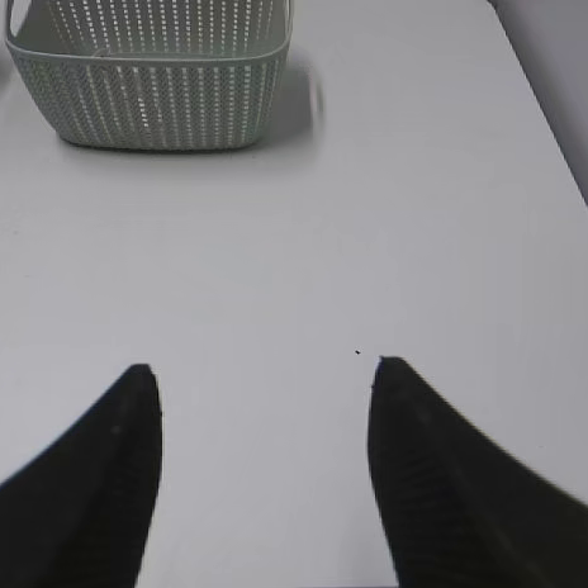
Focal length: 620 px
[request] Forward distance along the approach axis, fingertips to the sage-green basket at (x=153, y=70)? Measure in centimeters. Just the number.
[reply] 34
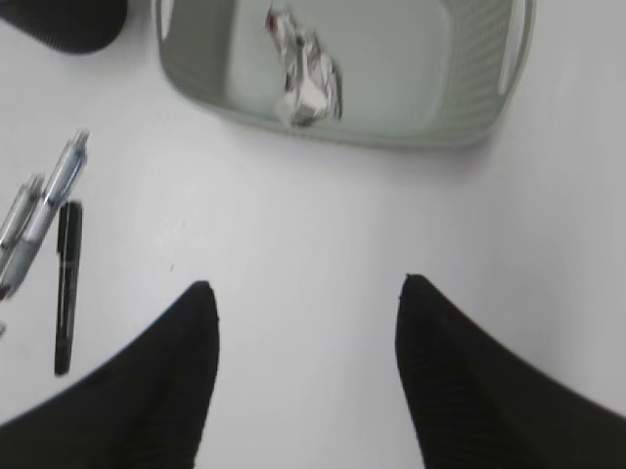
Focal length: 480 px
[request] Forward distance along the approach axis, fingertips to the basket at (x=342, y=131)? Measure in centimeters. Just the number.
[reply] 23
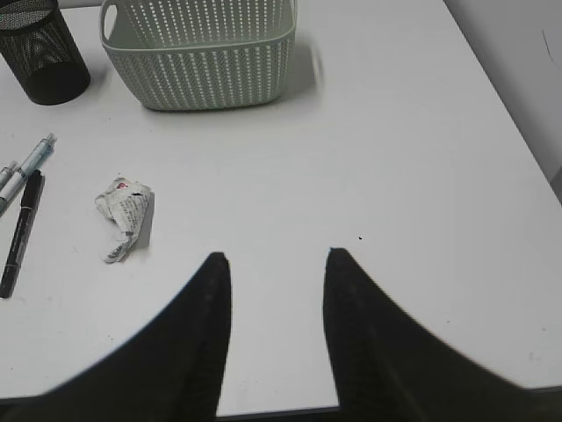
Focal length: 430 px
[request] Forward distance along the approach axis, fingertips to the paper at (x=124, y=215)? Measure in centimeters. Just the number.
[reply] 24
